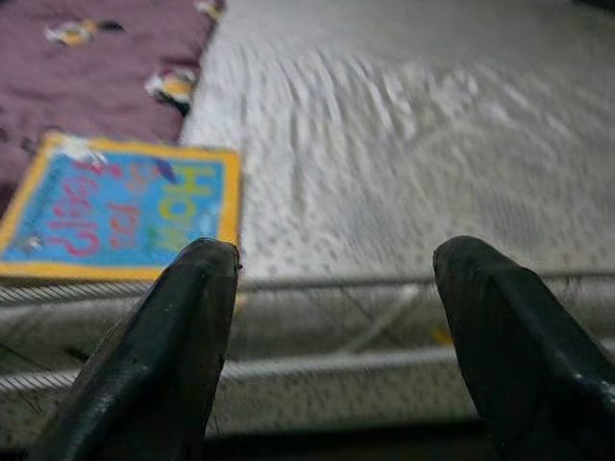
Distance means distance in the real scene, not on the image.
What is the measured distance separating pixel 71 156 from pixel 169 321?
1.272ft

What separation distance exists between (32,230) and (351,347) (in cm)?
28.1

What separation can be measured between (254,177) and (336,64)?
41.5 centimetres

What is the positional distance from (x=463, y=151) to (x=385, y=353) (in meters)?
0.307

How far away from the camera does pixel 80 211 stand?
0.341 meters

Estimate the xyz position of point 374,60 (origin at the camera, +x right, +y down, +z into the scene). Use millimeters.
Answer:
(132, -337, 786)

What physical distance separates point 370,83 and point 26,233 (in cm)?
56.3

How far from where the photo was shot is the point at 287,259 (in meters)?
0.347

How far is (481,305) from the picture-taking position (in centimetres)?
7.7

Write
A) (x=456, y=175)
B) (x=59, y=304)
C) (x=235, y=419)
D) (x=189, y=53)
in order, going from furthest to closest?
(x=189, y=53) → (x=456, y=175) → (x=235, y=419) → (x=59, y=304)

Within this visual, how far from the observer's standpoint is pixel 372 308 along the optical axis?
329mm

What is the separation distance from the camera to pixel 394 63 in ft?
2.538

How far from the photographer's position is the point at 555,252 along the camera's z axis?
377 millimetres

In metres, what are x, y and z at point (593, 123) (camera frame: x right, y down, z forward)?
(0.447, -0.163, 0.616)

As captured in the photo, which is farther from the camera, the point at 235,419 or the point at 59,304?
the point at 235,419

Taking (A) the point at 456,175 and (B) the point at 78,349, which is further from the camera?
(A) the point at 456,175

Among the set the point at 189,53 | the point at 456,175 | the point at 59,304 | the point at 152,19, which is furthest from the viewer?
the point at 152,19

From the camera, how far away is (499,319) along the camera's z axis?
0.233ft

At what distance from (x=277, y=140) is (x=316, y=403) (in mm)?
317

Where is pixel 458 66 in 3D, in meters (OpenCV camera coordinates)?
(0.303, -0.325, 0.791)

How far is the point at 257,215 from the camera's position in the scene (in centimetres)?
39.3

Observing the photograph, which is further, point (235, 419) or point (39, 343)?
point (235, 419)

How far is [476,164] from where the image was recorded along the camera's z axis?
19.42 inches
